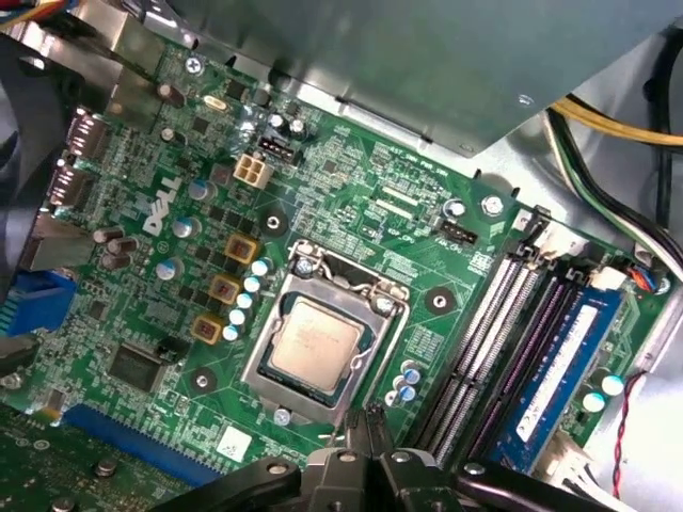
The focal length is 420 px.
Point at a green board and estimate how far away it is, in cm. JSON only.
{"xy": [361, 196], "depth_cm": 17.2}
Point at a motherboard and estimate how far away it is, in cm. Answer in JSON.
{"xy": [288, 271], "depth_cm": 17.2}
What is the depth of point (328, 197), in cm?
17.3
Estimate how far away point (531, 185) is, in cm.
17.5
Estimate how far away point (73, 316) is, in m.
0.183
